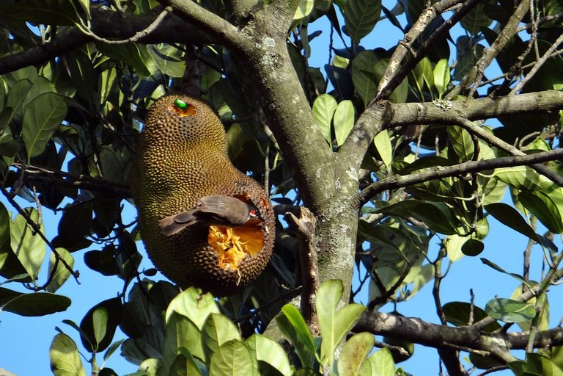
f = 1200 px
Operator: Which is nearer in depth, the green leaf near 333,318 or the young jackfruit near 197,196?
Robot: The green leaf
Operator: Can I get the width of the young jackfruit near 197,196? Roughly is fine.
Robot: 0.2 metres
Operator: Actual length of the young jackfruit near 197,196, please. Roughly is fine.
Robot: 0.4 metres
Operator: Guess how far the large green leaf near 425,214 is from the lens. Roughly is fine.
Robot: 2.2 metres
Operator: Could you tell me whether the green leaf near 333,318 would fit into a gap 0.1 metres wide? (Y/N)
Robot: Y
